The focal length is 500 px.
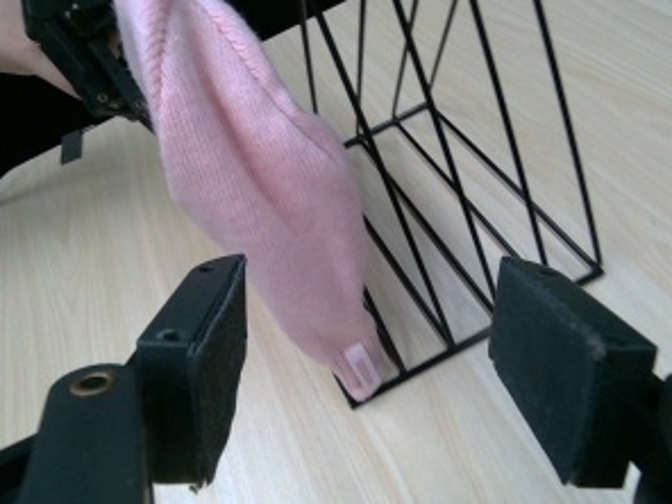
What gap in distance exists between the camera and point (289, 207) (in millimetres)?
181

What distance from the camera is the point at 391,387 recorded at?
0.893 feet

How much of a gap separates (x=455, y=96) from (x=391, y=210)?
0.399ft

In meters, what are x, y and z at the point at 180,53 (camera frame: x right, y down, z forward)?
(-0.049, -0.062, 0.153)

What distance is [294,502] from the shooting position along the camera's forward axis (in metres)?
0.250

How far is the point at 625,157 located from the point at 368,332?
0.219 m

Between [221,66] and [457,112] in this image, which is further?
[457,112]

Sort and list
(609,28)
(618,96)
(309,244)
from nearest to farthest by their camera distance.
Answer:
(309,244)
(618,96)
(609,28)

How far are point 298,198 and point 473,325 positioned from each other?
5.95 inches

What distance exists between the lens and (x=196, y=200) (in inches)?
6.57

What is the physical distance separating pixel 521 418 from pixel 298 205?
162 mm

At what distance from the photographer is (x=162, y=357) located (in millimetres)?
69

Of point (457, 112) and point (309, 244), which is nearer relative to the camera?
point (309, 244)

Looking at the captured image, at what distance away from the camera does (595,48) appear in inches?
15.43

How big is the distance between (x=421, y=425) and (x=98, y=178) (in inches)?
14.05

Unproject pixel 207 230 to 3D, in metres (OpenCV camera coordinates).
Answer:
(-0.046, -0.008, 0.177)

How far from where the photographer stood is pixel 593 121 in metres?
0.351

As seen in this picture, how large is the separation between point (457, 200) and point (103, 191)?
30.4 centimetres

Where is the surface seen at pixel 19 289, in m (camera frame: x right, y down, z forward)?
(-0.253, 0.030, 0.385)

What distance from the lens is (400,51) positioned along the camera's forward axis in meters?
0.446

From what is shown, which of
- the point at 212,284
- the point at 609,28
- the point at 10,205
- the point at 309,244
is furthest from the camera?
the point at 10,205

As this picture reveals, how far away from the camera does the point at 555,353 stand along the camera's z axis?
8.1 cm

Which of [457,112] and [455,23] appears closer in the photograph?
[457,112]
